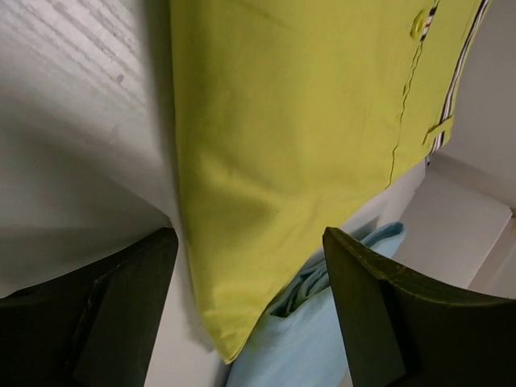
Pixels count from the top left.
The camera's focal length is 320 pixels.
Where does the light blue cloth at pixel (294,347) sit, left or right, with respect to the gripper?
right
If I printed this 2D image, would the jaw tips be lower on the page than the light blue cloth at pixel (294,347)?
no
